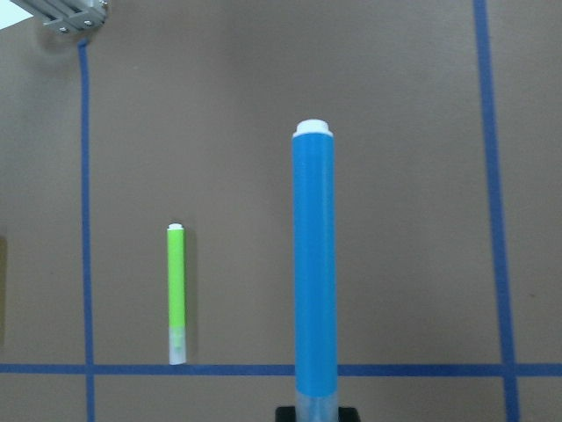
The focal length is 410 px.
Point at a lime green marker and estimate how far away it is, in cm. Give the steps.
Pixel: (176, 233)
Opposite edges: (175, 223), (177, 363)
Size in the image = sqrt((177 - 175)^2 + (363 - 223)^2) = 140 px
Real size ≈ 13.3 cm
Depth = focal length * real size / size in the image = 410 * 13.3 / 140 = 39.0 cm
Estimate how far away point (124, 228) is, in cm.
42.6
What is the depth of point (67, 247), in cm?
44.4
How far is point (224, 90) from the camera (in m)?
0.41
